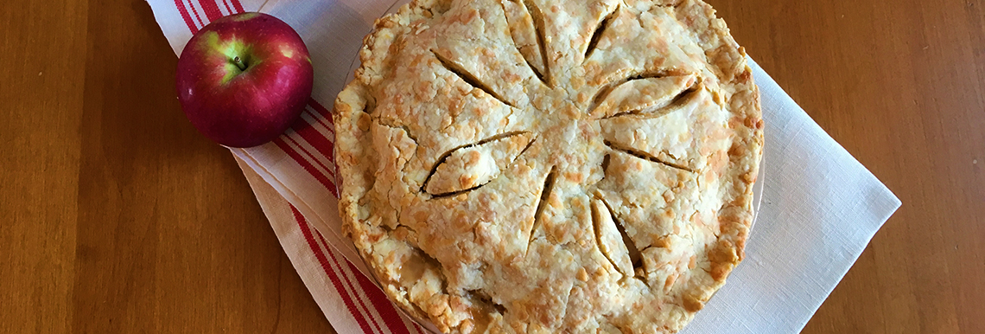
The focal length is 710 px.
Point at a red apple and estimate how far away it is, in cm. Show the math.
Position in the image: (244, 79)
Edges: (188, 119), (301, 37)
Span in the image = √((301 − 188)² + (119 − 37)²) = 140 px
Real span ≈ 7.6 cm
Depth = focal length × real span / span in the image = 710 × 7.6 / 140 = 38.5 cm
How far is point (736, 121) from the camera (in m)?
0.36
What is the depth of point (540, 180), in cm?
34.0
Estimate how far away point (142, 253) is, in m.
0.42
